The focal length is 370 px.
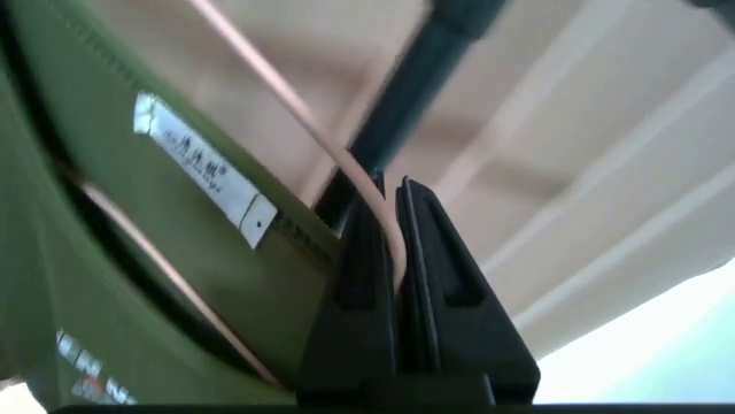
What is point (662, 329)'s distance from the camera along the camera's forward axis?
0.71 metres

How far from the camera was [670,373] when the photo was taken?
0.70 metres

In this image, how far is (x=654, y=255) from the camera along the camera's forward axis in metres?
0.63

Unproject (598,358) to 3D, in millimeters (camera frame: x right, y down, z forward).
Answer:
(507, 326, 795)

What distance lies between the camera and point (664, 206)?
1.772ft

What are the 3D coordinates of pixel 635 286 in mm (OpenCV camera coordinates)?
(512, 150, 695)

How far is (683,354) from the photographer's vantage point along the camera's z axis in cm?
69.1

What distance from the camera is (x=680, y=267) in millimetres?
652

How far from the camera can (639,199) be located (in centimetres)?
52.9

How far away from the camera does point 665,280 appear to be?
2.226ft

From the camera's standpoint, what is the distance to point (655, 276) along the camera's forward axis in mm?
673

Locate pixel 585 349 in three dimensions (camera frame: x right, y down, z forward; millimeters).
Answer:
(488, 313, 816)
